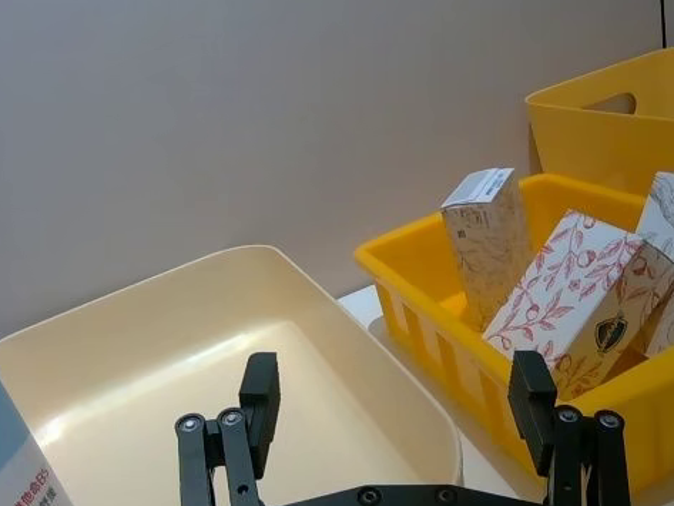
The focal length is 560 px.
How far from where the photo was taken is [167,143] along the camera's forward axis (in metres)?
0.433

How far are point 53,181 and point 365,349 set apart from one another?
10.61 inches

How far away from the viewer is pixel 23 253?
42.7 centimetres

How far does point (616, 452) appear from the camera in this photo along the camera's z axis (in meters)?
0.143

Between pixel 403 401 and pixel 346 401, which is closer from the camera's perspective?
pixel 403 401

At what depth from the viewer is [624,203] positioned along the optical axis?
36.4 centimetres

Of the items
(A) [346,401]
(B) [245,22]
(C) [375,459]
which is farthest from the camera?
(B) [245,22]

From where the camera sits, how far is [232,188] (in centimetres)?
45.9

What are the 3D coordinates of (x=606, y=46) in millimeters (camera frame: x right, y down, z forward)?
(259, -199, 524)

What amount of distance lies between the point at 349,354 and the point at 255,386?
0.170 m

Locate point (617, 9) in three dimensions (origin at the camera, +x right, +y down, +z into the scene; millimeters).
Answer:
(267, -232, 516)

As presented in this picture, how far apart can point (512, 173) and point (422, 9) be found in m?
0.176

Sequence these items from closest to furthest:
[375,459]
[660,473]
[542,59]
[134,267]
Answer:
[660,473]
[375,459]
[134,267]
[542,59]

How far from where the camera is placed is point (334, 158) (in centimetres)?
47.6

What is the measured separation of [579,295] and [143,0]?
0.346 m

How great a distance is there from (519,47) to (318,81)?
0.191 m

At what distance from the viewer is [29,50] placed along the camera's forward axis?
1.277ft

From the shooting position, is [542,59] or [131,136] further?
[542,59]

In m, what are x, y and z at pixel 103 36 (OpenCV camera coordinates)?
(-0.161, -0.149, 0.400)

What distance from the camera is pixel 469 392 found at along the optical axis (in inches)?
12.15

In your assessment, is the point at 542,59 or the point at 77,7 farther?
the point at 542,59

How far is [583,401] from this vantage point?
20.9 centimetres

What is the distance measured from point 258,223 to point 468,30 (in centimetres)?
24.3
